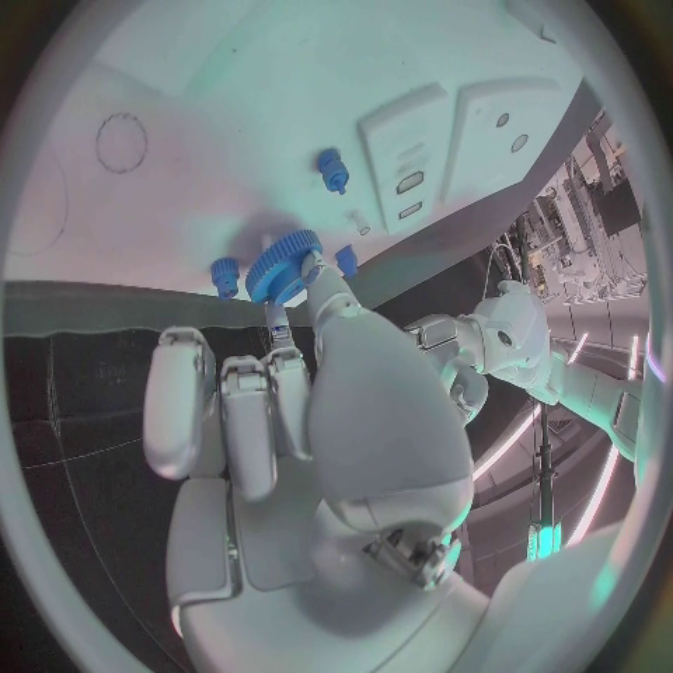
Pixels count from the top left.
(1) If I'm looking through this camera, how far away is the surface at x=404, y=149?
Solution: 87 millimetres
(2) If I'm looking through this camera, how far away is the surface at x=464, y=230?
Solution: 260 millimetres
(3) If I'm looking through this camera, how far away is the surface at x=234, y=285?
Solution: 131 millimetres
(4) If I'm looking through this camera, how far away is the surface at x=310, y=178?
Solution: 97 millimetres
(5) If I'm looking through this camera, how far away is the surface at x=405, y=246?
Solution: 244 millimetres
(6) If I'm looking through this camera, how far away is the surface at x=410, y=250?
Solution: 267 millimetres
